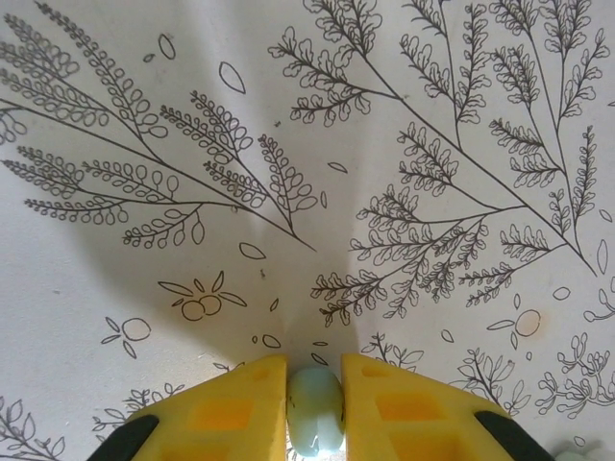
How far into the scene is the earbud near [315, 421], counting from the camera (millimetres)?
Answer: 84 millimetres
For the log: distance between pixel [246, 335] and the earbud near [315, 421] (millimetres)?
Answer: 25 millimetres
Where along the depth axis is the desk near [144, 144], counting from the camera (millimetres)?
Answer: 75 millimetres
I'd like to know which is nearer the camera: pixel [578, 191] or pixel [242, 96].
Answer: pixel [242, 96]
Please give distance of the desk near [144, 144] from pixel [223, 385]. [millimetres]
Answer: 51 millimetres
